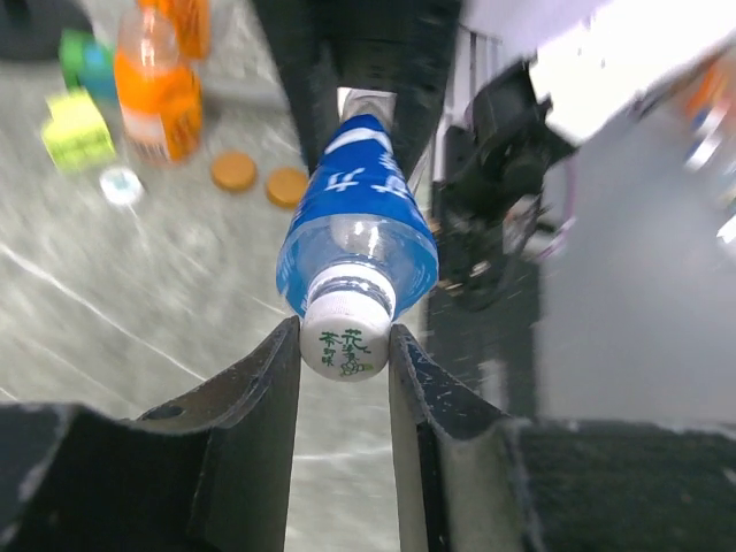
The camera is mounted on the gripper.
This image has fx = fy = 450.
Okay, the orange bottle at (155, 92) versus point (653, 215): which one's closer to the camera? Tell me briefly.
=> It looks like the orange bottle at (155, 92) is nearer.
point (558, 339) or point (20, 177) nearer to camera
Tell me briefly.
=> The nearer one is point (20, 177).
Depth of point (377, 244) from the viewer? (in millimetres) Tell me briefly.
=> I'd say 157 mm.
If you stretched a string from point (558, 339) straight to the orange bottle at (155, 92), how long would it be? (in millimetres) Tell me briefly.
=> roughly 411 mm
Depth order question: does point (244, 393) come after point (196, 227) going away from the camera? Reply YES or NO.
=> NO
